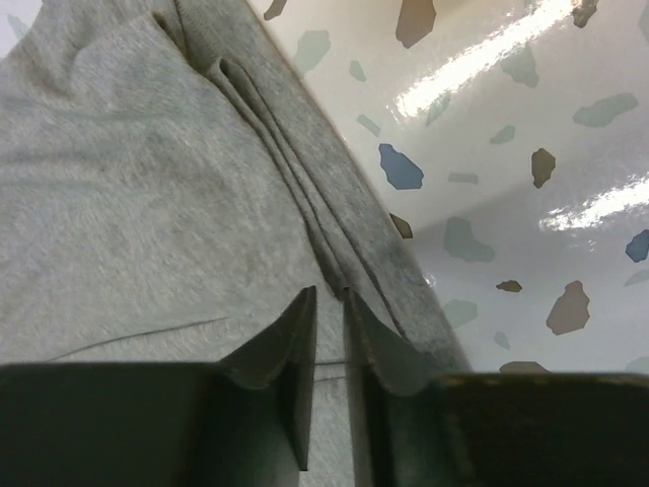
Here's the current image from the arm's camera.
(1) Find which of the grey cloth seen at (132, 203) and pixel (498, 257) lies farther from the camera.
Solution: The grey cloth seen at (132, 203).
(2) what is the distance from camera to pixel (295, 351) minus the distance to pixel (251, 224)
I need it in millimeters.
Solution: -101 mm.
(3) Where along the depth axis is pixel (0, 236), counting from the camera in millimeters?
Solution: 277 mm.
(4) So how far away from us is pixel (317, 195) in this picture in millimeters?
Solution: 169 mm.
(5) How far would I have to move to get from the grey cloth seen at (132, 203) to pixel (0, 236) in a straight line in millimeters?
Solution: 140 mm.
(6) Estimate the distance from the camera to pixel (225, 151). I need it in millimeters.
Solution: 180 mm.
